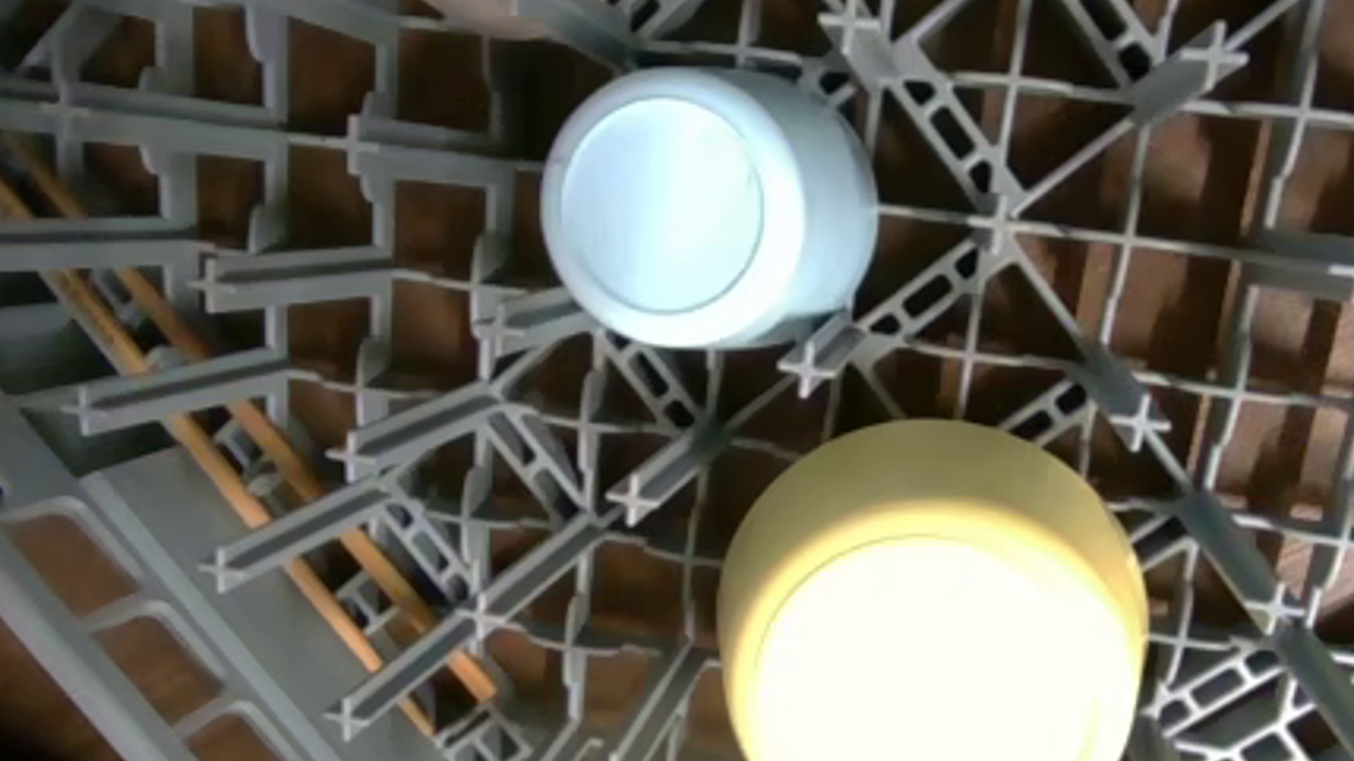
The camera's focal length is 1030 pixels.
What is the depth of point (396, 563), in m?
0.35
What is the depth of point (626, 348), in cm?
31.8
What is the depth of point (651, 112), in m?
0.21
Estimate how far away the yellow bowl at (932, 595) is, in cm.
24.8
